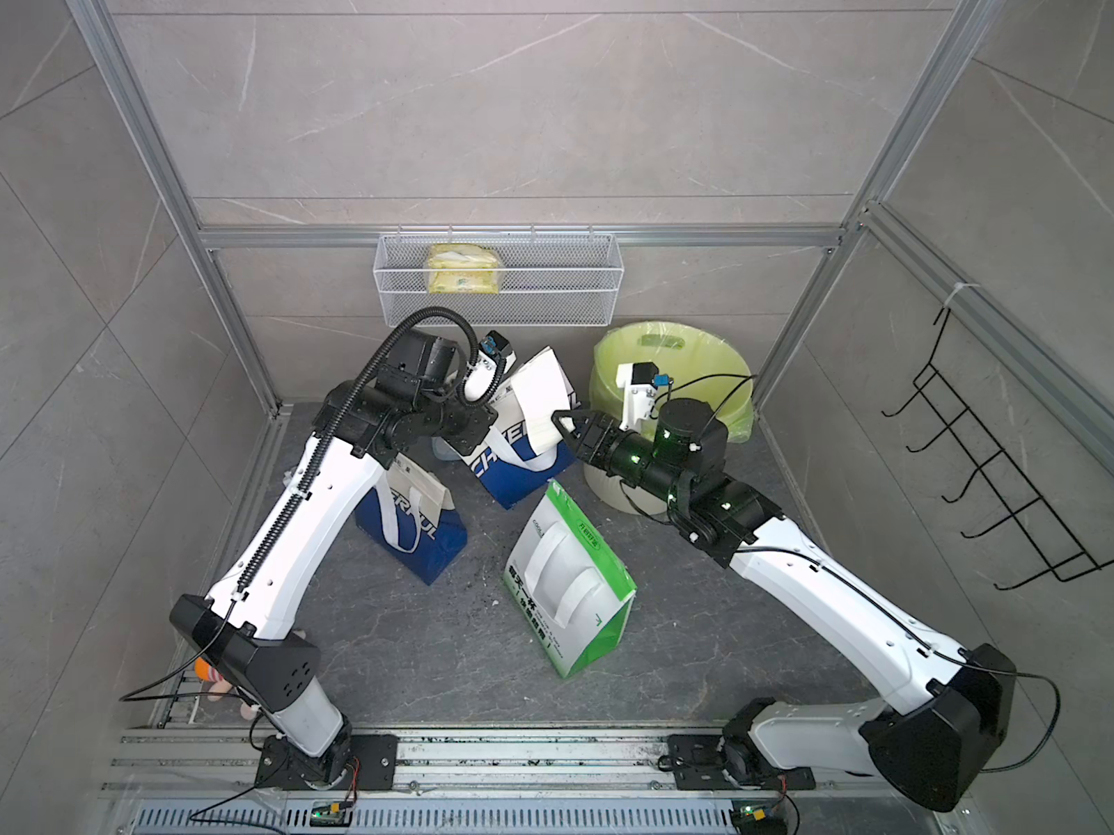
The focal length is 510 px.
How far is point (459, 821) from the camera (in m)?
0.71
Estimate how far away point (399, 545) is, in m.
0.86
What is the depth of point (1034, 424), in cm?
64.7
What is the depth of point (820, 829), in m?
0.70
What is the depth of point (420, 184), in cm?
88.9
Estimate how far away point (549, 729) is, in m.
0.79
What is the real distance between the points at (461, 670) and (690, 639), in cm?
39.6
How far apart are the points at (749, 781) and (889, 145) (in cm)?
99.0
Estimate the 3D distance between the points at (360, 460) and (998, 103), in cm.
94.8
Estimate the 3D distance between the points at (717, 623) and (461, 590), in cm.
45.4
